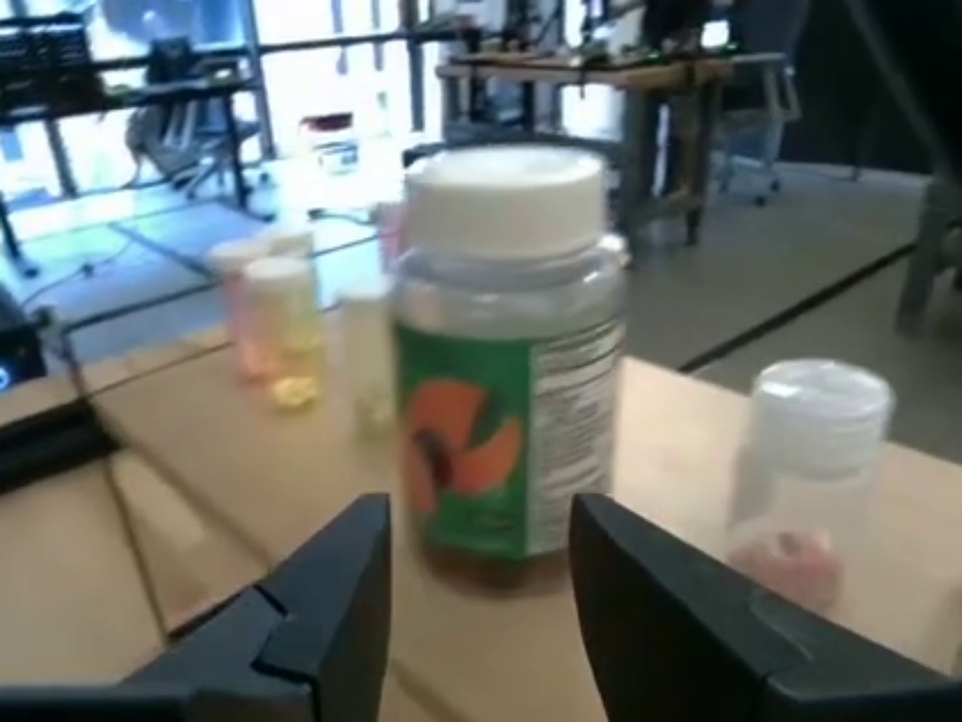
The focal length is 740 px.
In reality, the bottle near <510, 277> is 5.7 centimeters wide.
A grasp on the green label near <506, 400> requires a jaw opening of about 5.6 centimeters.
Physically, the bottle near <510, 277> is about 11.8 centimeters in length.
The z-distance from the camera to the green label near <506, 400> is 17.9 centimeters.
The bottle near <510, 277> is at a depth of 17.1 centimeters.
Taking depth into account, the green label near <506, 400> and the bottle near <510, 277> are 2.9 centimeters apart.
